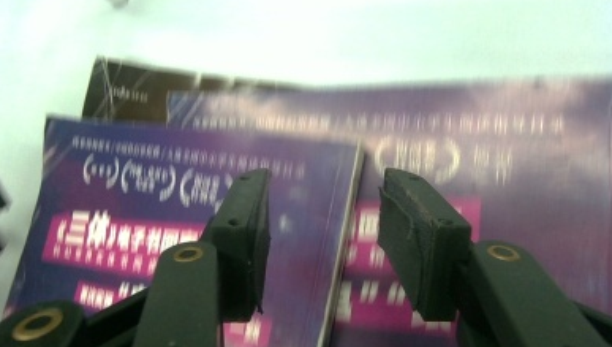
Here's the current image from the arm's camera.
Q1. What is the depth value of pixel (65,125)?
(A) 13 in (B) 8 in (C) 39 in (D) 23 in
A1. (B)

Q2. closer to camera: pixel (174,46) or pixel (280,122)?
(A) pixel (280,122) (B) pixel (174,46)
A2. (A)

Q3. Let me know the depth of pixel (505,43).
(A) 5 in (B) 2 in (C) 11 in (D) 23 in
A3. (A)

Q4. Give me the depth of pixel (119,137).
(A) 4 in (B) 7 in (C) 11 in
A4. (B)

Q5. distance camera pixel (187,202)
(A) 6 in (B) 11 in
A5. (A)

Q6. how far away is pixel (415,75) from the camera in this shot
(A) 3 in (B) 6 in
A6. (B)

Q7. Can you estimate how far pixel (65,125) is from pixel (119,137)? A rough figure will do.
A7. 2 in

